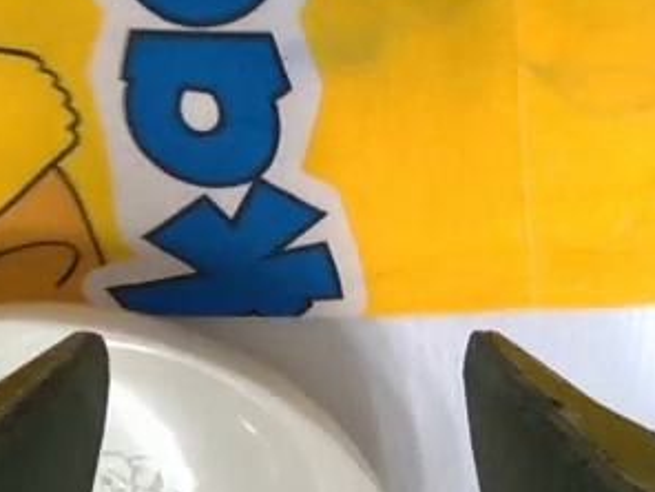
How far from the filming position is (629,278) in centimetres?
23.4

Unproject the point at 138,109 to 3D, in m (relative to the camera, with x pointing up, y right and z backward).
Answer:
(0.036, -0.050, -0.228)

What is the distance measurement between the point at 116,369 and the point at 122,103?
101 mm

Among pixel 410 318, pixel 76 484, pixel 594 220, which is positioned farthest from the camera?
pixel 410 318

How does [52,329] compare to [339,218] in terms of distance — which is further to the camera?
[52,329]

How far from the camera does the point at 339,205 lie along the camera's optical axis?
235mm

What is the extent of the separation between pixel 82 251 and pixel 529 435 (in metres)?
0.181

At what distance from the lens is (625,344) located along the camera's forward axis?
24.8 centimetres

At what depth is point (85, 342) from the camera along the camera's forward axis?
134 millimetres

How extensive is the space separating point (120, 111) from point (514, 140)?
103 mm

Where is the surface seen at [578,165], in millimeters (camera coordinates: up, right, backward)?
(20, 62, -217)

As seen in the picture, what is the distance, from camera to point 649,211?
0.726ft

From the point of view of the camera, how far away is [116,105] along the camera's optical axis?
0.228 metres

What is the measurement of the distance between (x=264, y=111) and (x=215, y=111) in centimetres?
1.3

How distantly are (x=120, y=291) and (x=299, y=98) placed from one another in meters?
0.090

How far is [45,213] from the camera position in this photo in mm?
253

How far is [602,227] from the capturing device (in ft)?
0.742

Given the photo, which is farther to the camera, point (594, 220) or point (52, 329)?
point (52, 329)

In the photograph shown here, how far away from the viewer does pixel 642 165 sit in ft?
0.701

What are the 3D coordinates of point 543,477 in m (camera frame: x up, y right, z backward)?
(-0.027, 0.026, -0.104)

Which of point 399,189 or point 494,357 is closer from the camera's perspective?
point 494,357

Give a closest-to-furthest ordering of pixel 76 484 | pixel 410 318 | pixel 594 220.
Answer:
pixel 76 484
pixel 594 220
pixel 410 318

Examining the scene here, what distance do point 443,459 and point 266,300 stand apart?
0.273 ft
